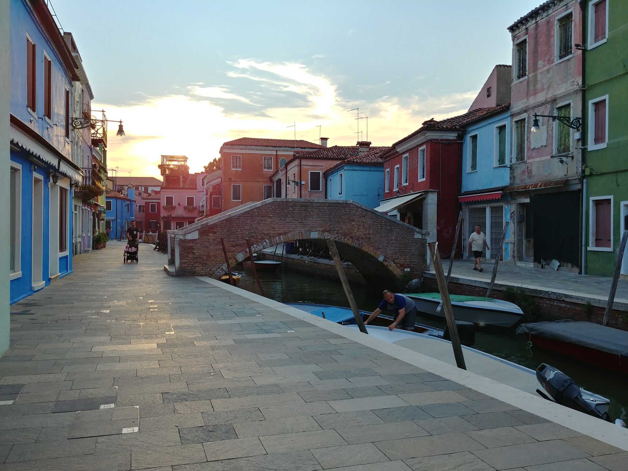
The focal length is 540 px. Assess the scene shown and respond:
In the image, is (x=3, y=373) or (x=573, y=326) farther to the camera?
(x=573, y=326)

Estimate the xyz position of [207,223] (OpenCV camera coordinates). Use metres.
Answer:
(-3.21, -0.35, 16.19)

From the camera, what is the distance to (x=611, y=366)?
27.2 feet

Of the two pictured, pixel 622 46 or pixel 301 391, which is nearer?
pixel 301 391

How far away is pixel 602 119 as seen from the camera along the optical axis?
14.2 metres

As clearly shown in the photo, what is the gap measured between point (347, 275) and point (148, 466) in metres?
22.1

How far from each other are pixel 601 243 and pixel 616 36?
17.3 ft

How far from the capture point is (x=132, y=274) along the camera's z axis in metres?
15.0

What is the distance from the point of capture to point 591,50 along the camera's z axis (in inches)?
570

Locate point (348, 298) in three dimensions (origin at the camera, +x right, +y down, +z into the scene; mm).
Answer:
(561, 1021, 8695)

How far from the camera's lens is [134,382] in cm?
419

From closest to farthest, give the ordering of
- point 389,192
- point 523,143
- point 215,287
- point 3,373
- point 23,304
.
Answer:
point 3,373
point 23,304
point 215,287
point 523,143
point 389,192

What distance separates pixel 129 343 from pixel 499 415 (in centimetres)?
384

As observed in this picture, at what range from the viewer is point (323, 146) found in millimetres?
45500

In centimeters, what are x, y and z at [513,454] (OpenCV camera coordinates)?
(106, 117, 287)

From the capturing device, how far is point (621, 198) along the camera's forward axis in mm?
13453

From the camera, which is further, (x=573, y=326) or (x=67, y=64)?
(x=67, y=64)

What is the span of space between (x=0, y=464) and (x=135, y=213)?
74125 millimetres

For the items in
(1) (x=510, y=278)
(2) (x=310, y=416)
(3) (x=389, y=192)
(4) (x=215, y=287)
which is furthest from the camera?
(3) (x=389, y=192)

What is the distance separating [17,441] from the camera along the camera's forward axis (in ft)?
9.66

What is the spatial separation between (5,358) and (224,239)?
1144 centimetres

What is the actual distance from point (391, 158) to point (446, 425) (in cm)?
2464

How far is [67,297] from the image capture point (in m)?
9.55
